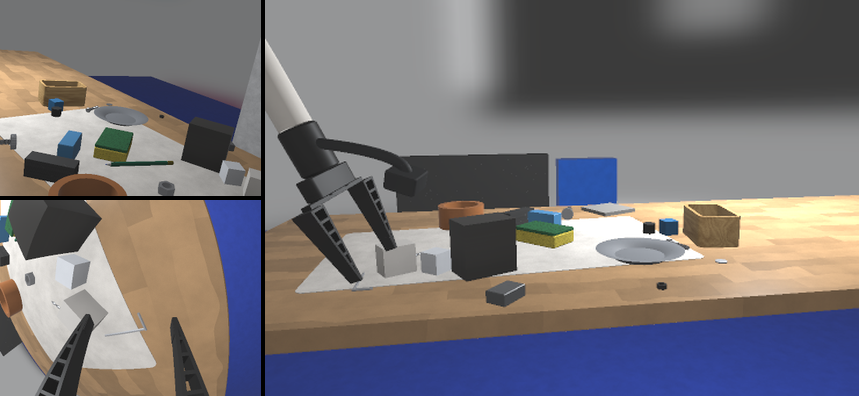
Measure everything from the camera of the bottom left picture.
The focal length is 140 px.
The block at (79, 309) is how far from the camera?
A. 0.165 metres
B. 0.083 metres
A
The surface at (237, 347) is how far from the camera?
A. 0.422 metres
B. 1.072 metres
C. 0.673 metres
B
The hex key at (131, 331) is how far from the camera?
A. 0.189 metres
B. 0.125 metres
A
The nut at (31, 279) is how far from the camera?
A. 0.421 metres
B. 0.772 metres
C. 0.125 metres
D. 0.230 metres
D
The cube at (72, 270) is how far from the camera?
A. 0.091 metres
B. 0.033 metres
C. 0.055 metres
D. 0.151 metres
D
The surface at (102, 314) is how far from the camera?
A. 0.100 metres
B. 0.185 metres
B
I'm trying to tell which is farther from the camera, the surface at (228, 255) or the surface at (174, 263).
A. the surface at (228, 255)
B. the surface at (174, 263)
A
